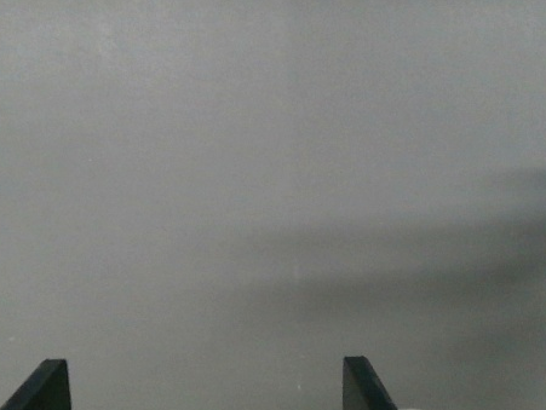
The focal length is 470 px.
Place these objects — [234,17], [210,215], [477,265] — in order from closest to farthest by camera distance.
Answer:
[234,17]
[210,215]
[477,265]

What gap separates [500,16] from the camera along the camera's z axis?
1.876 ft

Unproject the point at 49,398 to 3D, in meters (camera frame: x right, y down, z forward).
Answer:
(-0.065, 0.056, 0.130)

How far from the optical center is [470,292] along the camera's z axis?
2.079ft

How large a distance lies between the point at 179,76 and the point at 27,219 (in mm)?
259

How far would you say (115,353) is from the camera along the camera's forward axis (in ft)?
1.978

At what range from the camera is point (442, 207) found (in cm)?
60.8

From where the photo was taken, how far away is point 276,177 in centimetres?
58.1

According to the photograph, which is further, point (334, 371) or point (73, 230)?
point (334, 371)

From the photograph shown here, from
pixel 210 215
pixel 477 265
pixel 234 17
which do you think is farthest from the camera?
pixel 477 265

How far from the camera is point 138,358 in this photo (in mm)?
607

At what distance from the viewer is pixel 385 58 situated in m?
0.567

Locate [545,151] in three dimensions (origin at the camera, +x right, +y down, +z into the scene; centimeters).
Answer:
(33.7, -6.6, 60.8)

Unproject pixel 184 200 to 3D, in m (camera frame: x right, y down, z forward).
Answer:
(-0.110, -0.006, 0.575)

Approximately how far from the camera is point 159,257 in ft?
1.918

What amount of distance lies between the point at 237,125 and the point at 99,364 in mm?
363

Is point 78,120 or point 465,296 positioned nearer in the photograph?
point 78,120

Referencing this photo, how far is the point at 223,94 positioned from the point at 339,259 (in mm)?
252

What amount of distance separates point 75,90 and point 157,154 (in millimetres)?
122

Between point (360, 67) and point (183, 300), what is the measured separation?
362mm

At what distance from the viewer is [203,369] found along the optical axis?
0.619 metres

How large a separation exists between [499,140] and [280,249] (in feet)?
0.991
